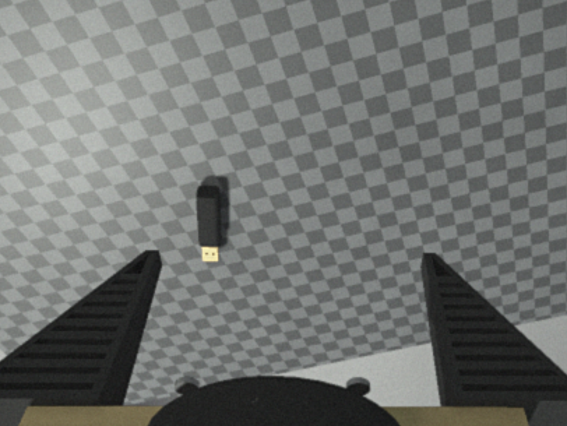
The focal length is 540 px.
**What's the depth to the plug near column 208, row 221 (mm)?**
283mm

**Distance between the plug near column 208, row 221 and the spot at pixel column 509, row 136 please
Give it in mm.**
156mm

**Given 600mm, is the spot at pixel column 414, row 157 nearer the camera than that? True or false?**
true

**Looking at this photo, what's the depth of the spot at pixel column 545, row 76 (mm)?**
234mm

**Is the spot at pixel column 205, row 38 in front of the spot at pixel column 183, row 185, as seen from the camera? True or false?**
true

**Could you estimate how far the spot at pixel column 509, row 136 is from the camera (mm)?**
256mm

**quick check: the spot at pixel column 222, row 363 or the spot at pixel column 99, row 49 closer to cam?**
the spot at pixel column 99, row 49

